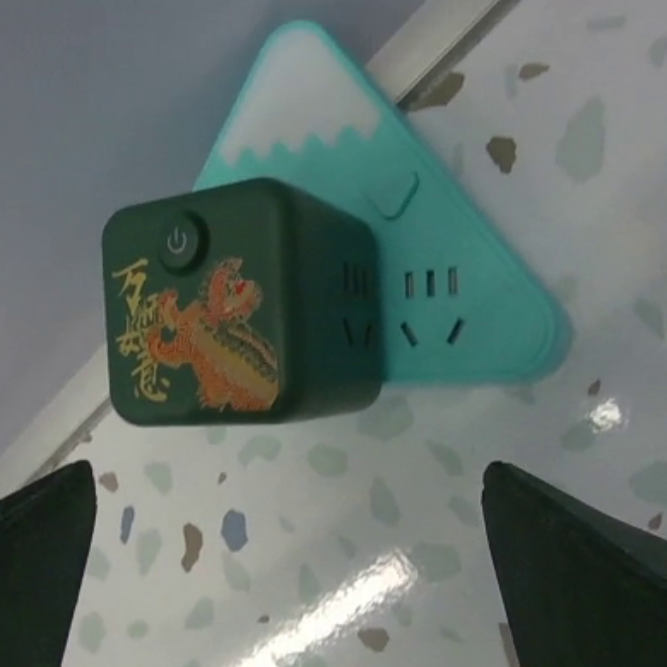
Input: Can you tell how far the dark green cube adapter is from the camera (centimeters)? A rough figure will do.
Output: 15 cm
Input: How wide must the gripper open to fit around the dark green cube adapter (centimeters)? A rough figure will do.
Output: 7 cm
